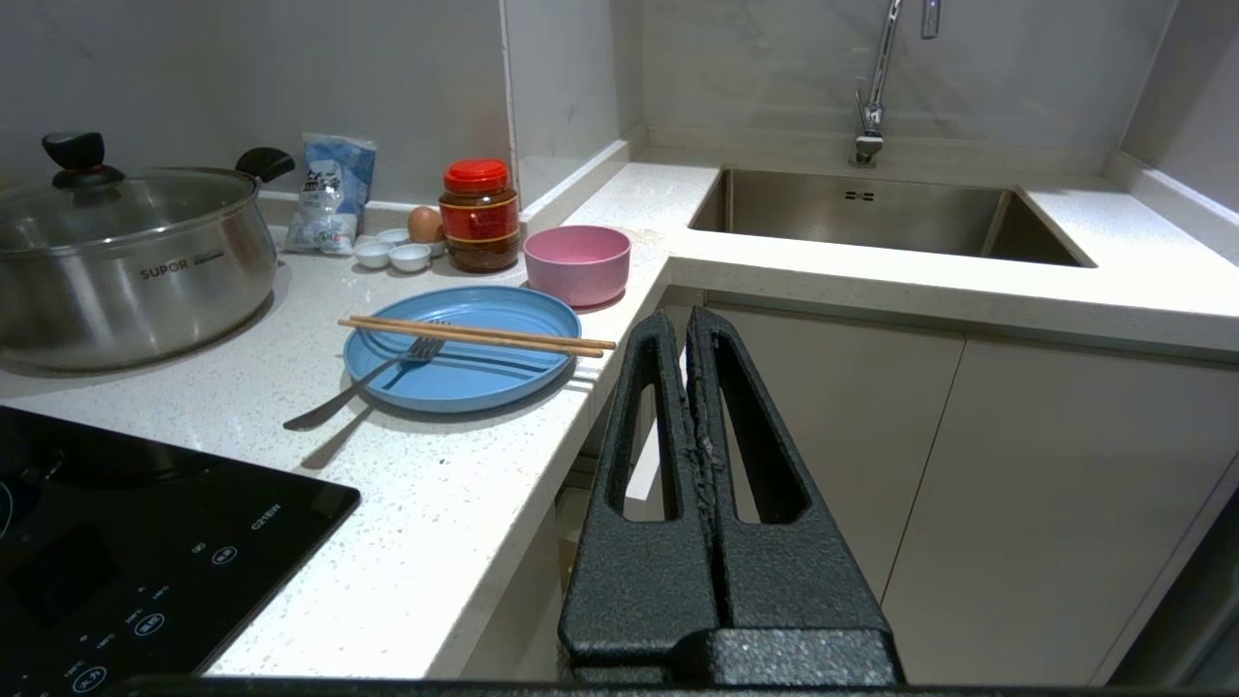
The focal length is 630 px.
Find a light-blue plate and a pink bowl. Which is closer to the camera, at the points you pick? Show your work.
Light-blue plate: at (475, 378), depth ≈ 53.1 cm
Pink bowl: at (583, 277), depth ≈ 63.1 cm
Compare the depths: 53.1 < 63.1
Answer: light-blue plate
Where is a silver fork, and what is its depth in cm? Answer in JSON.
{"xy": [423, 349], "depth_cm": 56.0}
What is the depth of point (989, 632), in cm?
97.2
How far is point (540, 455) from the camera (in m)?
0.451
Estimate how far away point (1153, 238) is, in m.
0.823
